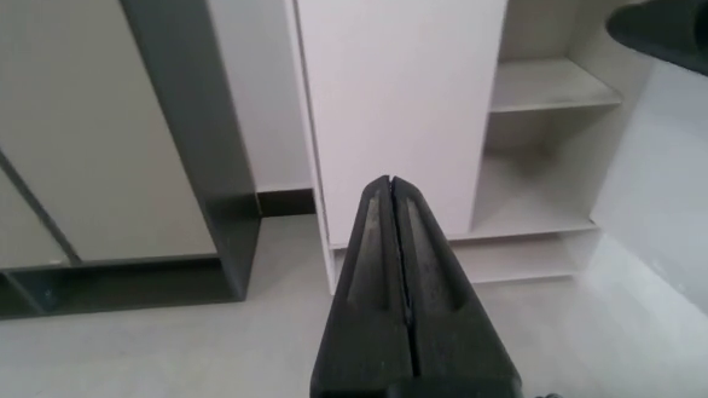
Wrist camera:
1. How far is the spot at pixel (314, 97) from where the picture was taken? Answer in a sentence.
From where the picture was taken, the spot at pixel (314, 97) is about 372 millimetres away.
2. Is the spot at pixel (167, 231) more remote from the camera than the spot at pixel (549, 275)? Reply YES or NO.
NO
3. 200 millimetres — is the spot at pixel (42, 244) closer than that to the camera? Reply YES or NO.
NO
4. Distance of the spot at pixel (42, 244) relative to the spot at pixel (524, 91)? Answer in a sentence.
The vector from the spot at pixel (524, 91) to the spot at pixel (42, 244) has a length of 591 millimetres.
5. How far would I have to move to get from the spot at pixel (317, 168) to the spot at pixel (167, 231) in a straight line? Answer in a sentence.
The direct distance between the spot at pixel (317, 168) and the spot at pixel (167, 231) works out to 195 millimetres.
